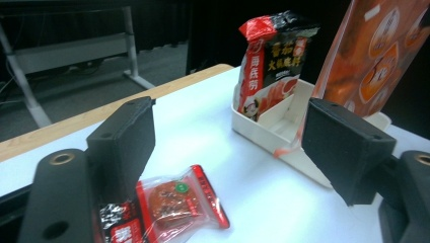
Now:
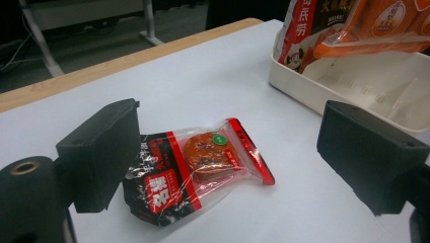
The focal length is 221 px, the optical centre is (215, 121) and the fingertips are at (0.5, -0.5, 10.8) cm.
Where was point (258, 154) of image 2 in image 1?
[216, 199]
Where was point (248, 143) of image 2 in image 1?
[208, 189]
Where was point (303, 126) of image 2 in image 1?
[260, 167]
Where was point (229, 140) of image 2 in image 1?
[191, 187]
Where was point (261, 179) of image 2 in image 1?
[217, 223]
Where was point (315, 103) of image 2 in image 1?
[270, 146]
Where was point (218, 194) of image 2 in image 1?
[179, 240]
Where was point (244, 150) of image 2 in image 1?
[204, 196]
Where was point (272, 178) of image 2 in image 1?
[227, 222]
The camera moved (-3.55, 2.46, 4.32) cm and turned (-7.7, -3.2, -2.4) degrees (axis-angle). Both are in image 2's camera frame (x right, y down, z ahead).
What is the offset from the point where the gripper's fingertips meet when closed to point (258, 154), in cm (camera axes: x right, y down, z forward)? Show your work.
In image 1: (216, 199)
Lens distortion: small
With the camera's turn undone = (216, 199) rotated by (7.7, 3.2, 2.4) degrees = (226, 167)
Parallax in x = 226 − 258 = -32 px
Pixels from centre = 226 − 215 = 11 px
Depth = (focal length × move right − pixels from centre × move ahead) / parallax = (221 × (-3.55) − 11 × 4.32) / (-32) = (-784.55 − 47.52) / (-32) = -832.07 / (-32) = 26.0 cm
Right of the camera = (x − centre x) × depth / focal length = (258 − 215) × 26.0 / 221 = 5.1 cm
Down from the camera = (y − centre y) × depth / focal length = (154 − 121) × 26.0 / 221 = 3.9 cm
Offset = (right, down, depth) − fingertips = (5.1, 3.9, 26.0) − (0.5, -0.5, 10.8) = (4.6, 4.4, 15.2) cm
Between the fingers? no
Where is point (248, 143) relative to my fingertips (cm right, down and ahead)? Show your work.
In image 1: (208, 189)
Lens distortion: small
With the camera's turn undone = (208, 189) rotated by (7.7, 3.2, 2.4) degrees = (218, 157)
Parallax in x = 218 − 248 = -30 px
Pixels from centre = 218 − 215 = 3 px
Depth = (focal length × move right − pixels from centre × move ahead) / parallax = (221 × (-3.55) − 3 × 4.32) / (-30) = (-784.55 − 12.96) / (-30) = -797.51 / (-30) = 26.6 cm
Right of the camera = (x − centre x) × depth / focal length = (248 − 215) × 26.6 / 221 = 4.0 cm
Down from the camera = (y − centre y) × depth / focal length = (143 − 121) × 26.6 / 221 = 2.6 cm
Offset = (right, down, depth) − fingertips = (4.0, 2.6, 26.6) − (0.5, -0.5, 10.8) = (3.5, 3.1, 15.8) cm
Between the fingers? no
